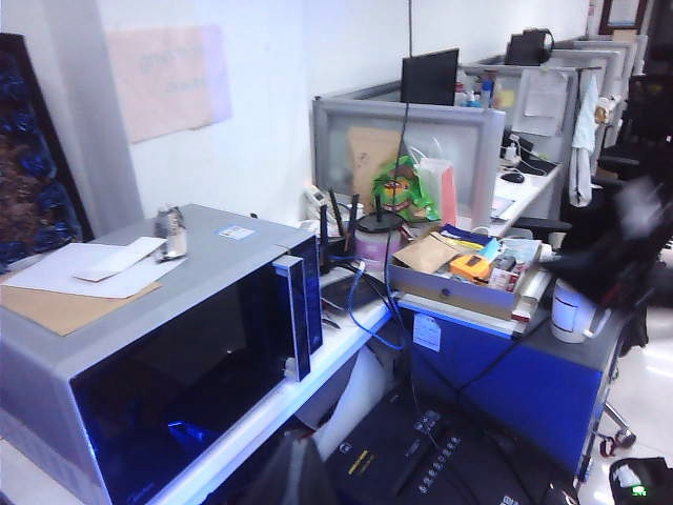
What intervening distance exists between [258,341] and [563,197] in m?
2.08

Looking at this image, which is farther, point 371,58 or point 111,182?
point 371,58

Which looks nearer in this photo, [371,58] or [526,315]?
[526,315]

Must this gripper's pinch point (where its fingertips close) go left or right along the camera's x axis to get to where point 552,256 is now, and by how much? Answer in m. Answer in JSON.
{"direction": "right", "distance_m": 0.239}

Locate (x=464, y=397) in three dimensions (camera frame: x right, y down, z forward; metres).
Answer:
(0.274, 0.331, 1.103)

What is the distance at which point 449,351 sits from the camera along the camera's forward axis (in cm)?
108.2

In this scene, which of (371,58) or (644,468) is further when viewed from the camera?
(371,58)

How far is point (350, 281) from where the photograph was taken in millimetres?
1126

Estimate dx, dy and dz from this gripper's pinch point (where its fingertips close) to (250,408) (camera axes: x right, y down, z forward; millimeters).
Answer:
(-150, 223, 709)

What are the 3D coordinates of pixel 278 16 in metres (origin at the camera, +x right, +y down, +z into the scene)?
(-0.173, -0.613, 1.239)

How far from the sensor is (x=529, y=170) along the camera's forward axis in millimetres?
2231

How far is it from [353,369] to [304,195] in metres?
0.62

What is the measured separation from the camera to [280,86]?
4.272ft

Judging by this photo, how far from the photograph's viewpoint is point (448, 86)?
2.10 metres

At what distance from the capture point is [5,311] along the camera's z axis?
2.003 feet

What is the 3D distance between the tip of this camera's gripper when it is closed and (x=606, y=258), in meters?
0.48

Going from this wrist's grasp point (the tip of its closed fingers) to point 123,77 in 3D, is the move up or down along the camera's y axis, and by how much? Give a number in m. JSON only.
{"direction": "up", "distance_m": 0.379}

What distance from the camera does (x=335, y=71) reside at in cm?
163.3

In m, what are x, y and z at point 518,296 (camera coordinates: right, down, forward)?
(0.381, 0.093, 1.049)

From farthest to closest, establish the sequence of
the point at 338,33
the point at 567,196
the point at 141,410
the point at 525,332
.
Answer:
the point at 567,196, the point at 338,33, the point at 525,332, the point at 141,410

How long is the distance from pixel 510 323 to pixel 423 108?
2.244 feet

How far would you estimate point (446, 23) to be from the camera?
2.25 meters

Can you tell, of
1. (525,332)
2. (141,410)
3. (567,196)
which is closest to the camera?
(141,410)

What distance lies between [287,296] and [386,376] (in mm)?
546

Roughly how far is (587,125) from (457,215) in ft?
3.94

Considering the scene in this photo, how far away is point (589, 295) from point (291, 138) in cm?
104.4

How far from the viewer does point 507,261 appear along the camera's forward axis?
1129 millimetres
